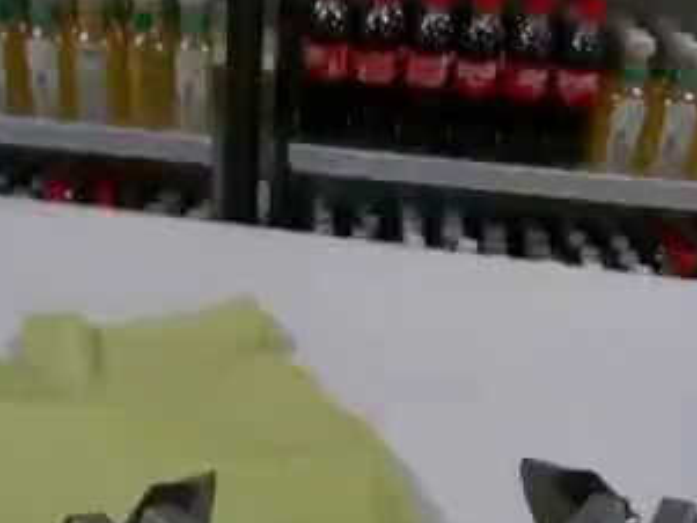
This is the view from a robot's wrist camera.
How far off is the spot at pixel 487,339 from whoever took this picture? Round it. Reply in plain English.
Answer:
About 20 inches.
Is it the case that the spot at pixel 158,288 is closer to the camera than the spot at pixel 142,459?
Answer:
No.
Estimate how far from the lens the spot at pixel 582,98 is. Round it. Reply in plain English.
Answer:
Maybe 44 inches.
How far does the spot at pixel 438,181 lie from the point of view of this shot? Round it. Reply in plain English.
Answer:
45 inches from the camera.
Say the depth of the spot at pixel 487,248. Round it. Reply in plain English.
Answer:
The camera is 49 inches from the spot at pixel 487,248.
The spot at pixel 438,181 to the spot at pixel 91,186, how far? Round it. Reply in plain English.
Answer:
Best guess: 22 inches.
Judging from the image, how far is the spot at pixel 582,98 from the spot at pixel 487,339? Round it. Reply in plain English.
Answer:
28 inches or so.
Does the spot at pixel 91,186 sit beyond the 100 inches mark from the camera?
Answer:
No.
